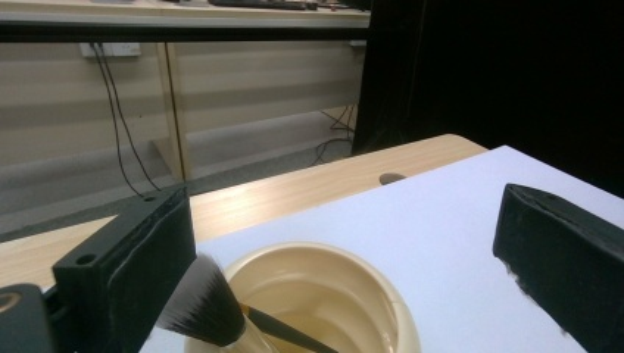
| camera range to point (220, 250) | 0.9 feet. |
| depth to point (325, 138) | 7.0 feet. |
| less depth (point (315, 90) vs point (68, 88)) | Point (68, 88). |
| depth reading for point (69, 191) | 4.2 feet. |
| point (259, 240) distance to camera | 1.0 feet. |
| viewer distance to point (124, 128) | 4.0 feet. |
